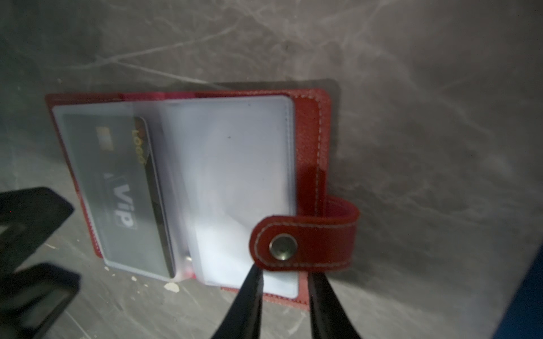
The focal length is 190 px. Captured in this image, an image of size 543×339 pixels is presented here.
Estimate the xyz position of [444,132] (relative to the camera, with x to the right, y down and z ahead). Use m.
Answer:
(0.056, -0.010, 0.067)

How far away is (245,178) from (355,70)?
0.201ft

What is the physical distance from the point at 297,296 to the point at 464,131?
0.100 metres

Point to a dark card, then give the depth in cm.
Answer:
(123, 188), 10.4 cm

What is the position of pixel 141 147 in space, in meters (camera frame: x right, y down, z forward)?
(-0.073, -0.008, 0.096)

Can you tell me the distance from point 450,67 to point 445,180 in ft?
0.121

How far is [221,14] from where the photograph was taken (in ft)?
0.243

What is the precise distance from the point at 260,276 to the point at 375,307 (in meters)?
0.062

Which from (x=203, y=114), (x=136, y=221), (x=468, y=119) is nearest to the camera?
(x=468, y=119)

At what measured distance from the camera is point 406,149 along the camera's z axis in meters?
0.071

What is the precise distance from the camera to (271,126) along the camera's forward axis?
0.265ft

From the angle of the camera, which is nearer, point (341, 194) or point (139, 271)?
point (341, 194)

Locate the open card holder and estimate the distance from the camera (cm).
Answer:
(308, 164), 8.1 cm

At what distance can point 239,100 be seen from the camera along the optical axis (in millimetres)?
80

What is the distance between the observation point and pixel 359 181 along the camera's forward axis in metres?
0.079

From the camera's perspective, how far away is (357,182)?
3.13 inches

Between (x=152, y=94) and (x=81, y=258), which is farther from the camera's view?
(x=81, y=258)

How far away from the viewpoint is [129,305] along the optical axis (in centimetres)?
15.6

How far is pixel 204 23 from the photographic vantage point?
0.077 metres
